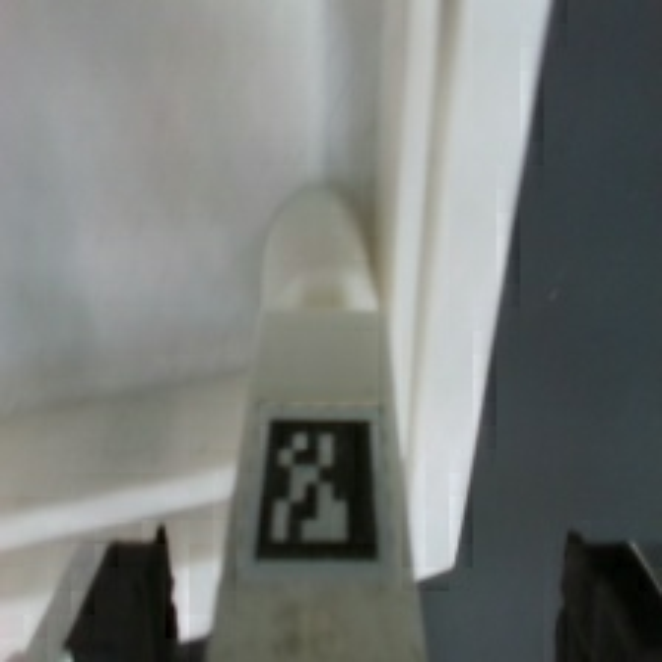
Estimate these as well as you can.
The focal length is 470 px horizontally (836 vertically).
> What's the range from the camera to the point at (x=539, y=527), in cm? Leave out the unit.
22.8
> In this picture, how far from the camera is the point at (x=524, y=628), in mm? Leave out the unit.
263
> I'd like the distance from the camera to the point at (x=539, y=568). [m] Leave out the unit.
0.242
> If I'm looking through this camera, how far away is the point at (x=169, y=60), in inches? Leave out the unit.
4.8
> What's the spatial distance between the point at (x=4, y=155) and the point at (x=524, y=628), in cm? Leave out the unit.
26.7
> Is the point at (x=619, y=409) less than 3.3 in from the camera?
no
